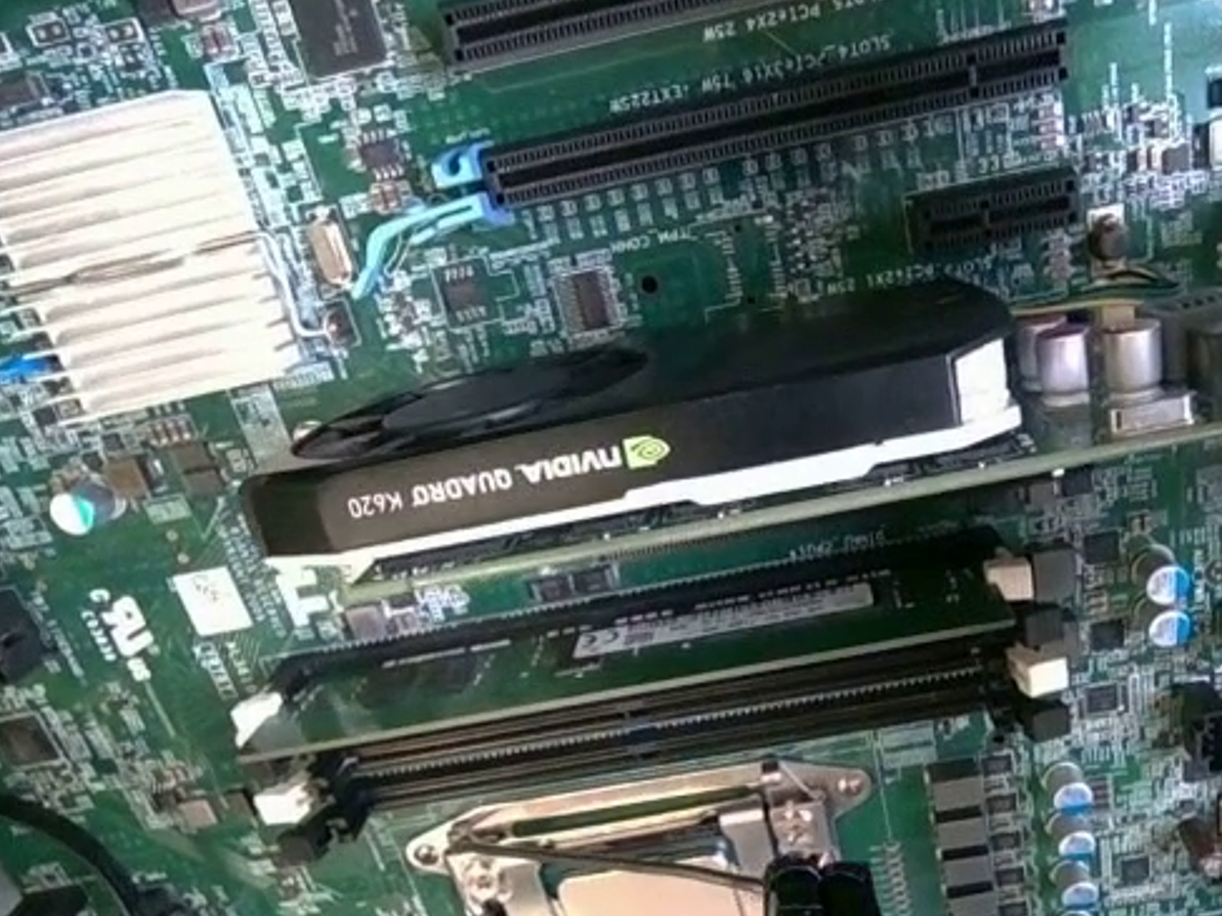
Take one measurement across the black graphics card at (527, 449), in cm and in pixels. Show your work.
Actual span ~ 8.7 cm
Edge pixels: (247, 504), (1003, 356)
Apparent span = sqrt((1003 - 247)**2 + (504 - 356)**2) = 770 px
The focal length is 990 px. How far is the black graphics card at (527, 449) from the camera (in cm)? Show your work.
Distance from the camera = focal length * actual span / apparent span = 990 * 8.7 / 770 = 11.2 cm
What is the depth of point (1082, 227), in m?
0.164
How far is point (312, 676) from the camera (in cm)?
19.1
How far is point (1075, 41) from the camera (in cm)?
15.2
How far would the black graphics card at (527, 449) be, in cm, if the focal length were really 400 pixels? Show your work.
Distance from the camera = focal length * actual span / apparent span = 400 * 8.7 / 770 = 4.5 cm
